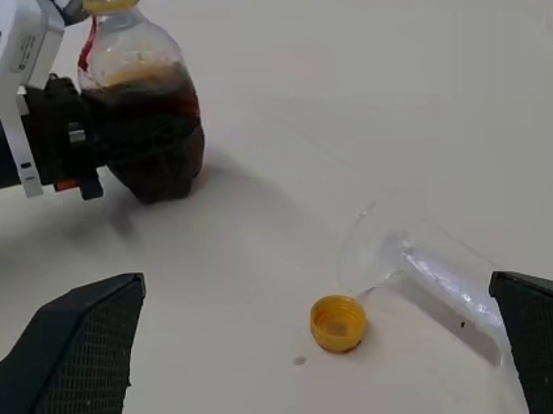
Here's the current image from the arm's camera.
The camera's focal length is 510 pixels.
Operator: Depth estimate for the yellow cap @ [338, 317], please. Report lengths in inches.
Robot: 11.1in
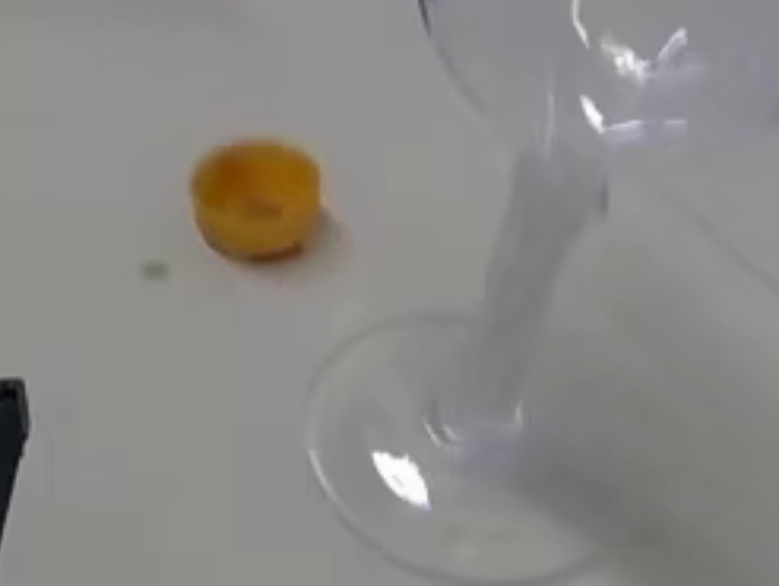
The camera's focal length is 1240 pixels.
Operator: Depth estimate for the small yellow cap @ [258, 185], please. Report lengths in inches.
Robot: 11.4in
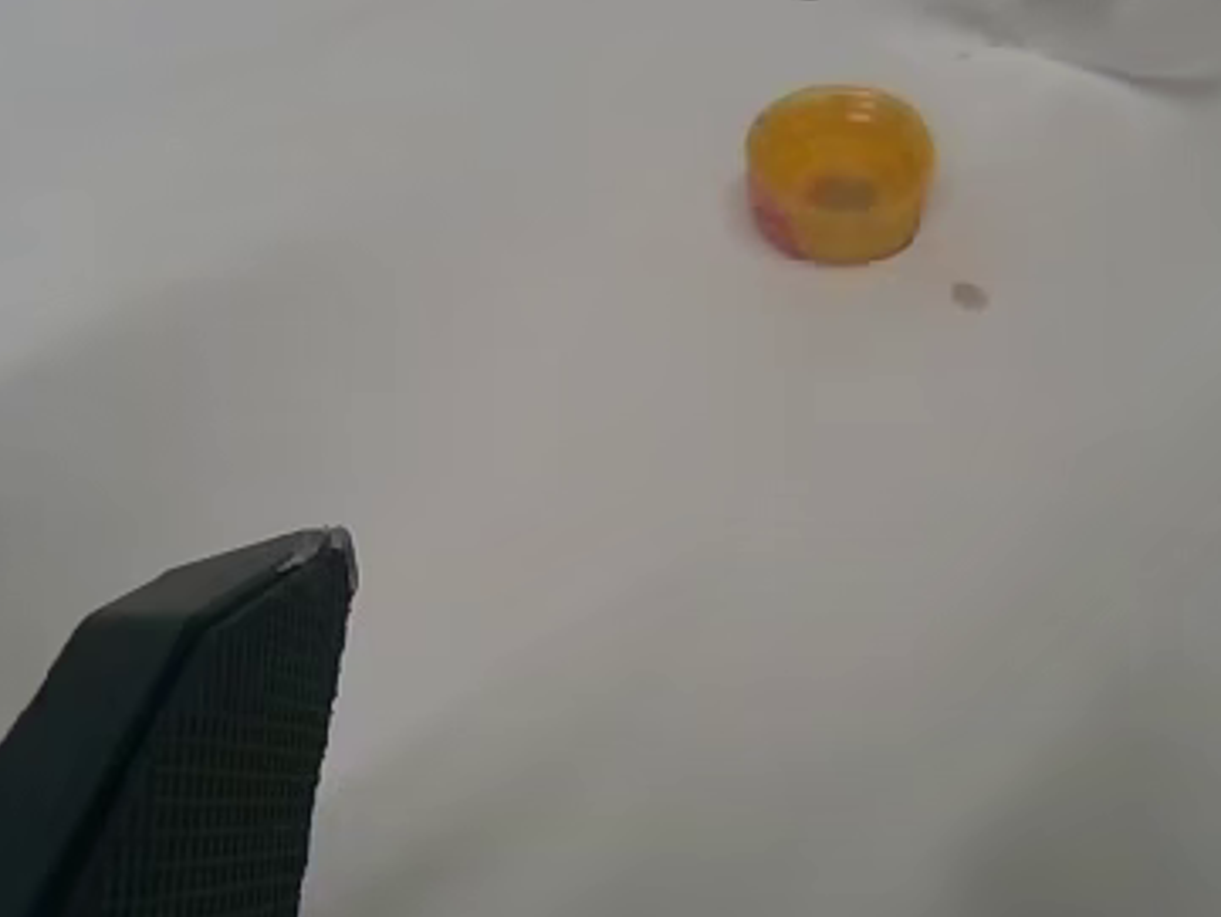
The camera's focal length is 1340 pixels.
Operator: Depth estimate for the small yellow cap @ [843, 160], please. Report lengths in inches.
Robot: 8.3in
